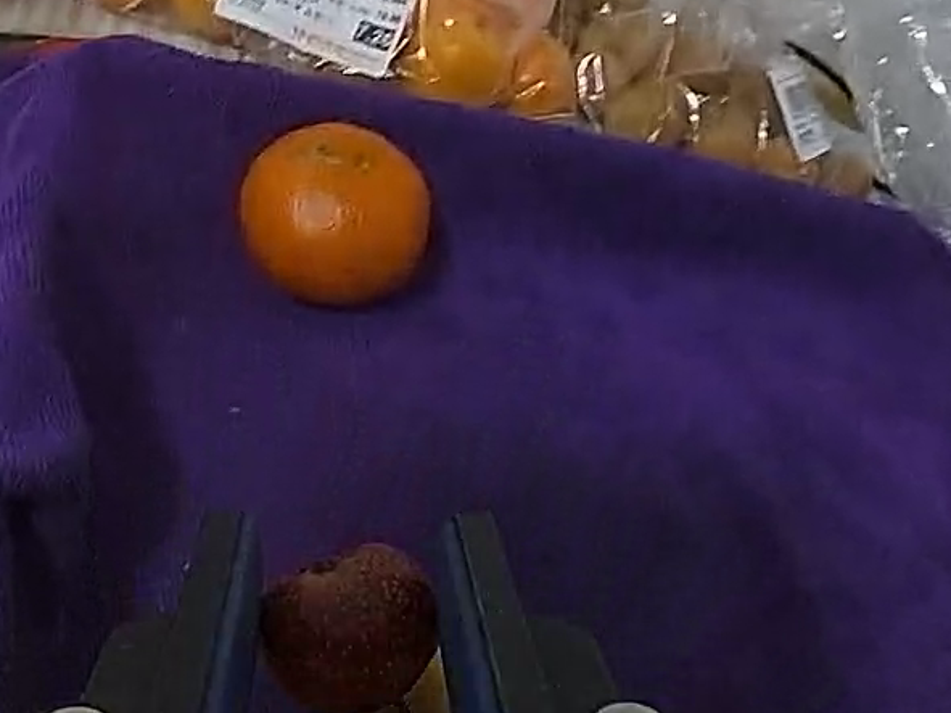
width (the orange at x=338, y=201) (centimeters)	4
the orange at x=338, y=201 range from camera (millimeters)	208
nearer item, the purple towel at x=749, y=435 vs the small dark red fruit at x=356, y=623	small dark red fruit
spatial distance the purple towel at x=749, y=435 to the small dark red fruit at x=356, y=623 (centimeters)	16
